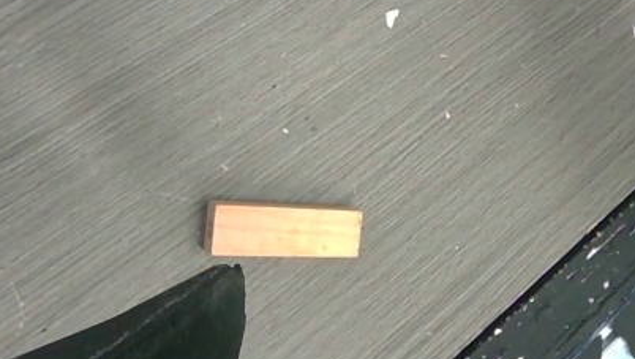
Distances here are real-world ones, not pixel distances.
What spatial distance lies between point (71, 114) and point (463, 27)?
0.668 ft

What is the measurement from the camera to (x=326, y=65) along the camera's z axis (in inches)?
13.88

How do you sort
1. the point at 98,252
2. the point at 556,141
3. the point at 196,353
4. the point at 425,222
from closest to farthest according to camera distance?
1. the point at 196,353
2. the point at 98,252
3. the point at 425,222
4. the point at 556,141

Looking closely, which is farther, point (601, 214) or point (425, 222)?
point (601, 214)

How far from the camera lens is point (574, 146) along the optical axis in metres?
0.42

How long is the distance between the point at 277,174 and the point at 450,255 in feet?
0.38

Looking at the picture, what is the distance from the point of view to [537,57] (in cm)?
40.2

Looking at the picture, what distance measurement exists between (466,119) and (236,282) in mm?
265

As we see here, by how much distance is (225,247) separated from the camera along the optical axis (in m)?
0.33

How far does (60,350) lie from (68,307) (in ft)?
0.76

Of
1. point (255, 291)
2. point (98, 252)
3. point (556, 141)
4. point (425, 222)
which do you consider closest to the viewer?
point (98, 252)

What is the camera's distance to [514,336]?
0.42m

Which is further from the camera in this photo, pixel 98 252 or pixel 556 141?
pixel 556 141

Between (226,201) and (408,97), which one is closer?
(226,201)

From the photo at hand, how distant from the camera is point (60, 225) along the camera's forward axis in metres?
0.32

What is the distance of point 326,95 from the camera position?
354 mm

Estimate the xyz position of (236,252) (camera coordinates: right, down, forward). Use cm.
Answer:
(-3.6, 3.4, 33.2)

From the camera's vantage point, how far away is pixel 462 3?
37.8cm

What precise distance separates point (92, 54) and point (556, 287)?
0.991 ft

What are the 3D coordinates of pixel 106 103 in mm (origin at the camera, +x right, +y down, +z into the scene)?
(-88, -32, 317)

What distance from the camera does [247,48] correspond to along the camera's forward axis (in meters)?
0.34

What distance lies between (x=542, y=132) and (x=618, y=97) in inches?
2.73

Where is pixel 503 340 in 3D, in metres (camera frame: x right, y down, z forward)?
(0.117, 0.102, 0.418)
